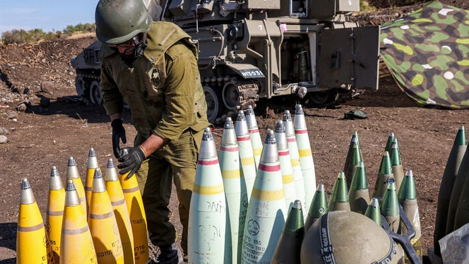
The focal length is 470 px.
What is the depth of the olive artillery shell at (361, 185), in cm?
217.8
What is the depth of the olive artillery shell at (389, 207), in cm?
198.4
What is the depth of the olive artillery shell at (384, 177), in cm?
235.9
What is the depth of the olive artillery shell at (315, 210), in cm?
187.2
